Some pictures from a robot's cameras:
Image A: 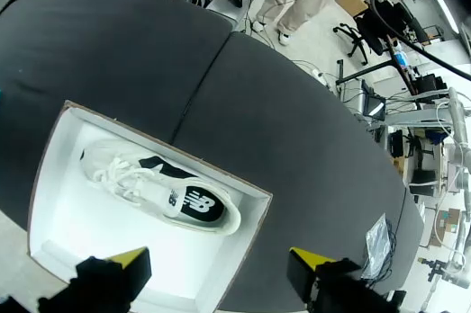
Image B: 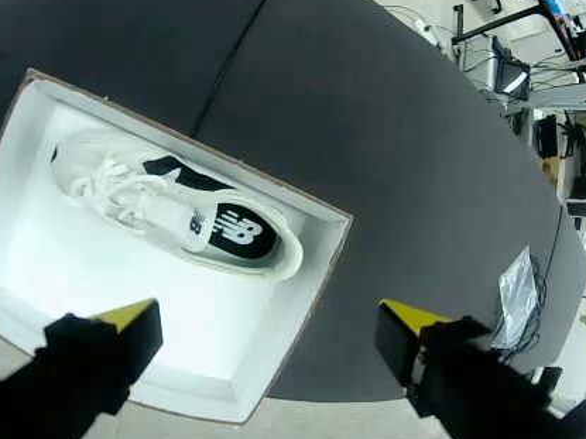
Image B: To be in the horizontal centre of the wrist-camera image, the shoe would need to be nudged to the right.
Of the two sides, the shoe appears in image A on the left.
